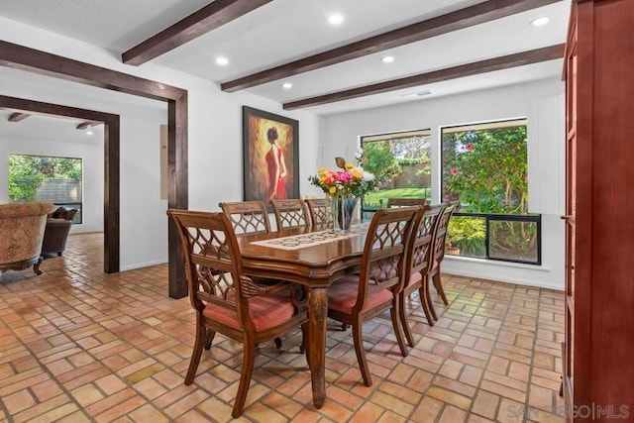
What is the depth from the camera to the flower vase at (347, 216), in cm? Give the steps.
Opposite edges: (349, 196), (341, 231)
Physical size across the line of sight ≈ 29.8 cm
Apparent size = √((349 − 341)² + (231 − 196)²) = 36 px
Focal length ≈ 330 px
Depth = focal length × physical size / apparent size = 330 × 29.8 / 36 = 273.2 cm
